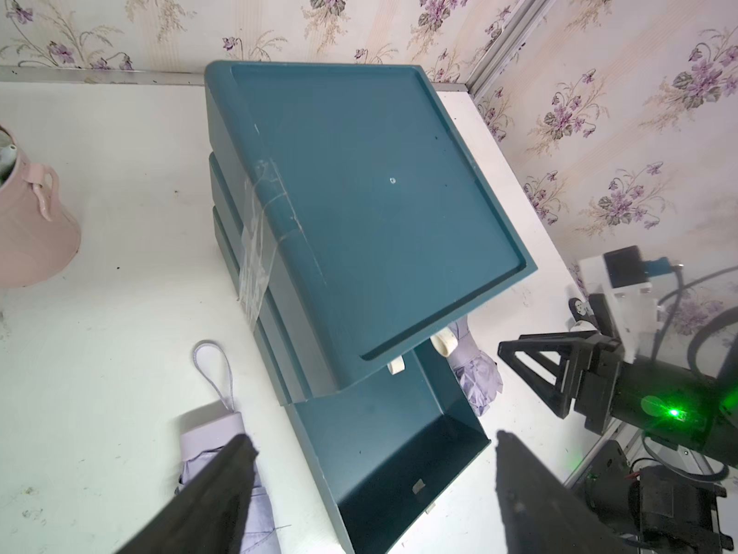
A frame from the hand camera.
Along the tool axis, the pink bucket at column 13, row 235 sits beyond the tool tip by 17.1 centimetres.
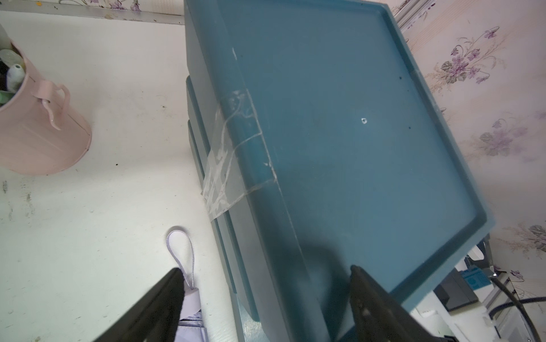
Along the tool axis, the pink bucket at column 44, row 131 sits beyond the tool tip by 12.3 centimetres.
